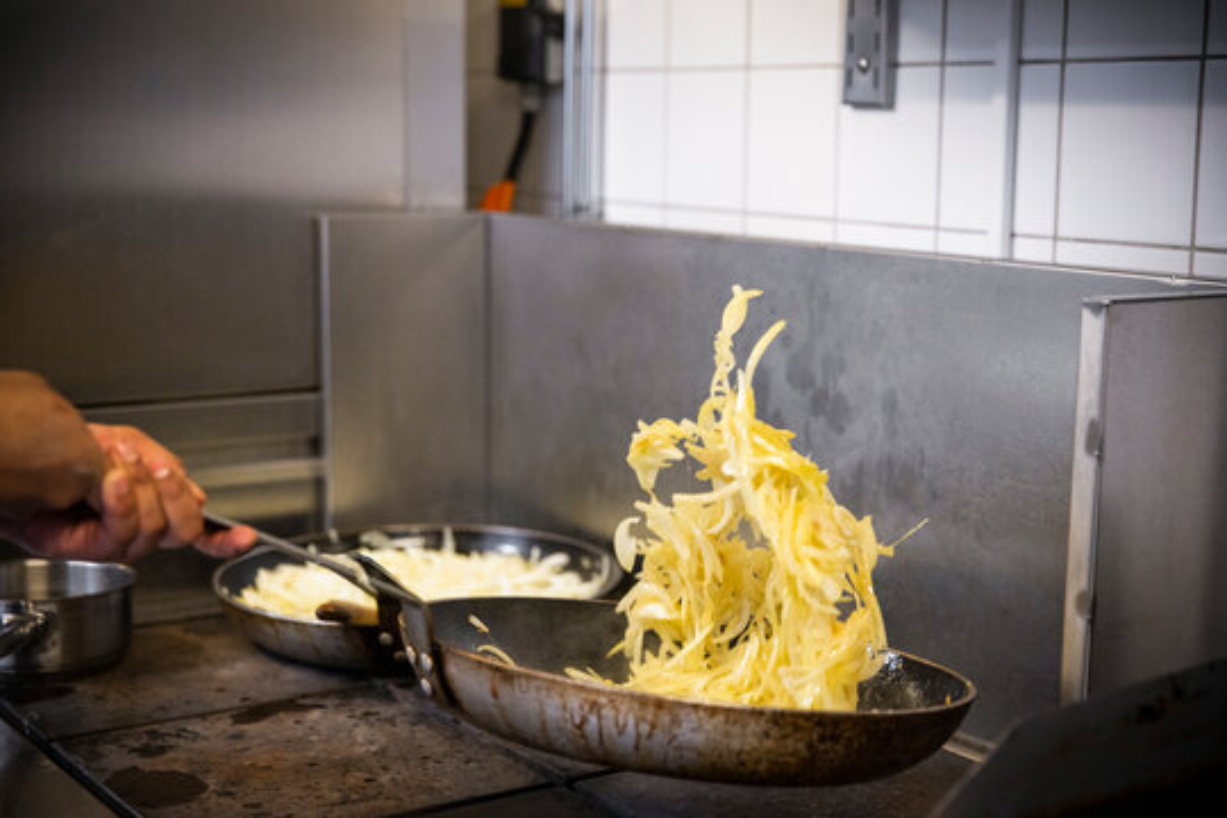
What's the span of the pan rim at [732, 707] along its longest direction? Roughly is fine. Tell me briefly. The longest measurement of the pan rim at [732, 707] is around 0.3 metres.
